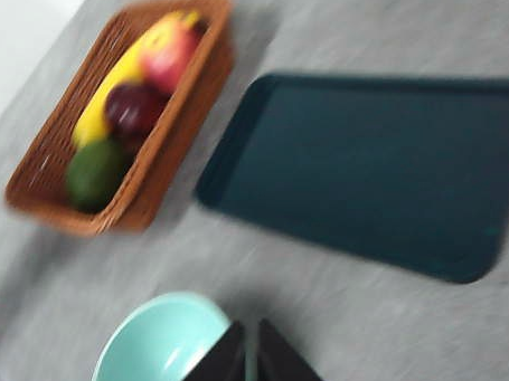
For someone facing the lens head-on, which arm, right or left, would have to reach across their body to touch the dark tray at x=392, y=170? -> right
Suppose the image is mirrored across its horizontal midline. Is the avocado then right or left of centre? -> left
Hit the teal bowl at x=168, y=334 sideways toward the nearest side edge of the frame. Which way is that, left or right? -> left
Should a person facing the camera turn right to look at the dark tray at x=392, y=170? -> no
